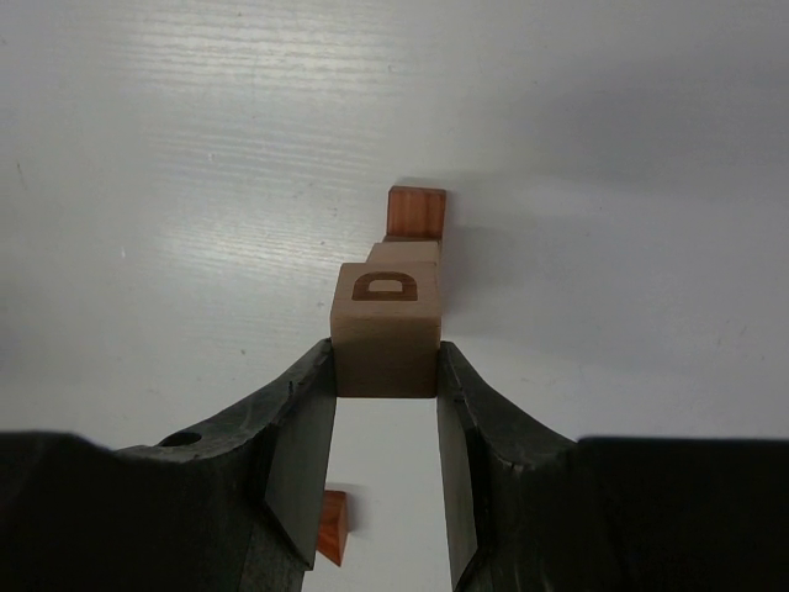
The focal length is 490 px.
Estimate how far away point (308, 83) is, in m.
0.243
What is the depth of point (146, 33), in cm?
24.0
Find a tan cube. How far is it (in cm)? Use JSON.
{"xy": [387, 307], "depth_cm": 13.6}
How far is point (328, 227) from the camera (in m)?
0.272
